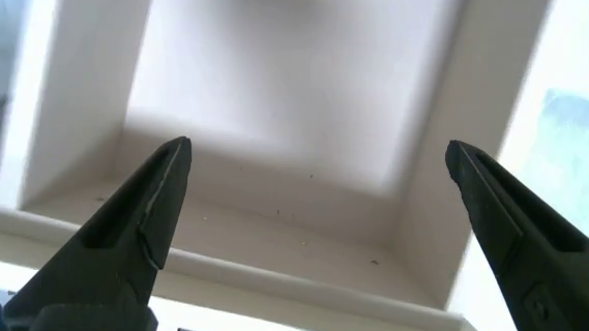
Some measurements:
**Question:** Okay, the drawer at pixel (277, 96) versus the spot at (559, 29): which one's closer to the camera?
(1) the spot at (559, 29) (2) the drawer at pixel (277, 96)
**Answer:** (1)

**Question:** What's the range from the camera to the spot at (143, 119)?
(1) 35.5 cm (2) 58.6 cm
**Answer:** (1)

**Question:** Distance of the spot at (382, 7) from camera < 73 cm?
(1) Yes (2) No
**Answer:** (1)

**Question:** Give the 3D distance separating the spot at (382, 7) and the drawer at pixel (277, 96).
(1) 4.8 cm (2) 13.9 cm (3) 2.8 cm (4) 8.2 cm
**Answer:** (2)

